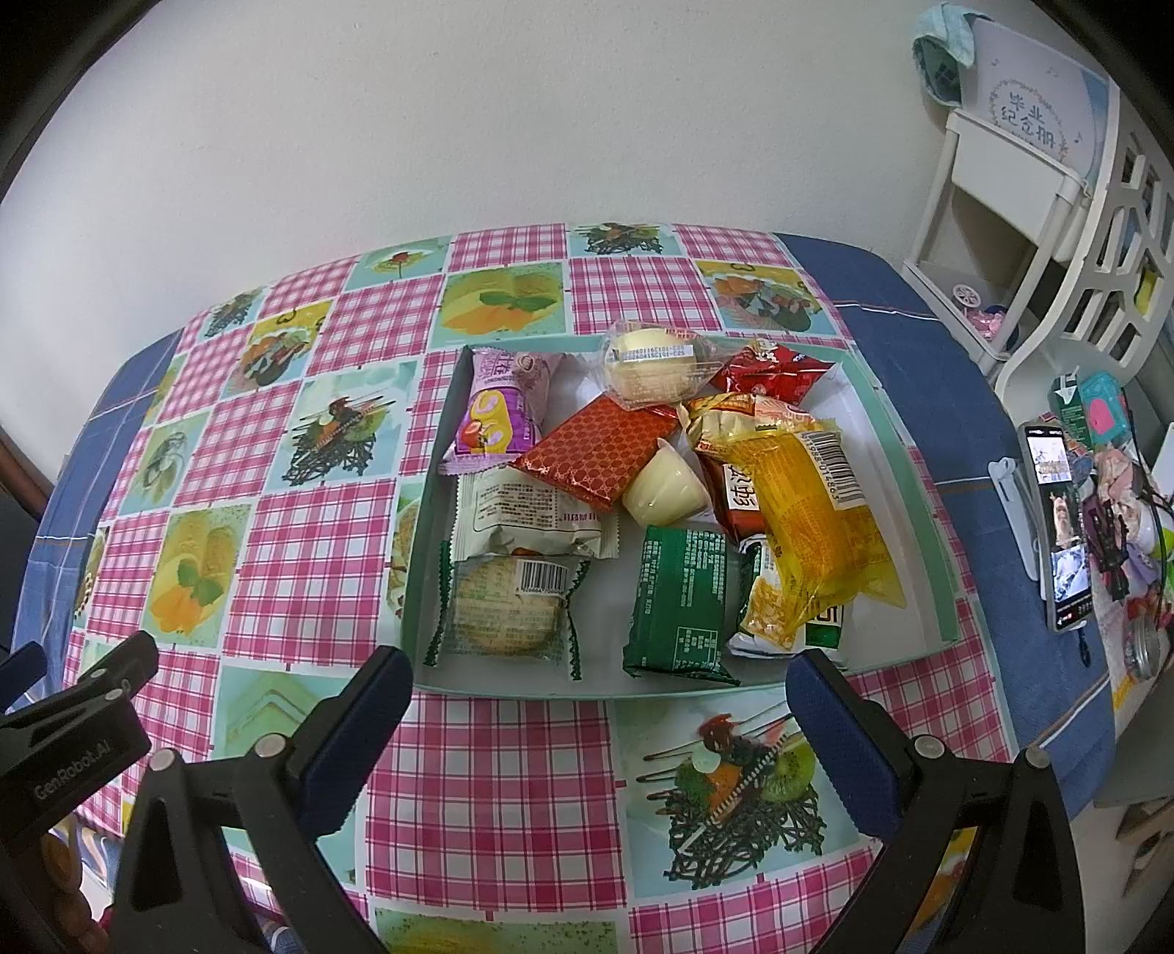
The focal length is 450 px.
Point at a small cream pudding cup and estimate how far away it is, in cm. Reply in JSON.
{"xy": [665, 489], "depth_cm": 22.6}
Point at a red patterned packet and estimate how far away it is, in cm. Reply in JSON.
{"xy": [602, 448], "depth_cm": 24.4}
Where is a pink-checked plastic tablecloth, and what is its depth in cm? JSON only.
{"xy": [500, 793], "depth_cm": 17.7}
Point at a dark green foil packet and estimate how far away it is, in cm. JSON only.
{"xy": [679, 602], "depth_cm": 20.0}
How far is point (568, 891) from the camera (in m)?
0.149
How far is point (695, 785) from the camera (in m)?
0.178
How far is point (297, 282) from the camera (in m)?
0.396
